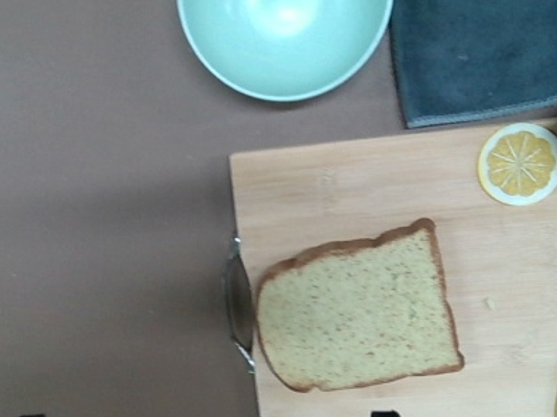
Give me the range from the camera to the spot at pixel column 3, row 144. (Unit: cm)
I'd say 41.7 centimetres.
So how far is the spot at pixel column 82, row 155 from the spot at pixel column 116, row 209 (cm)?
About 4.9 centimetres, straight-line.
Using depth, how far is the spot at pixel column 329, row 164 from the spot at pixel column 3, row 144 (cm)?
I get 25.4 centimetres.
